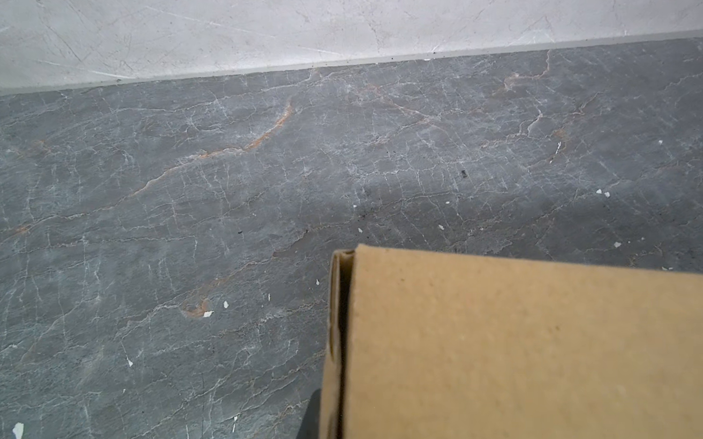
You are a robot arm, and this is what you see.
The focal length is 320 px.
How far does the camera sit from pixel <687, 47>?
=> 43.6 centimeters
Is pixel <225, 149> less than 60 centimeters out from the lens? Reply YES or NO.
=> YES
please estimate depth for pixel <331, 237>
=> 27.7 centimeters
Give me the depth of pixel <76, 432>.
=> 20.0 centimeters
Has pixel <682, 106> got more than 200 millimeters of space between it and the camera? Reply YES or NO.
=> YES
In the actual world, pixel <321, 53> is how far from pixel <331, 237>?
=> 24.5 centimeters
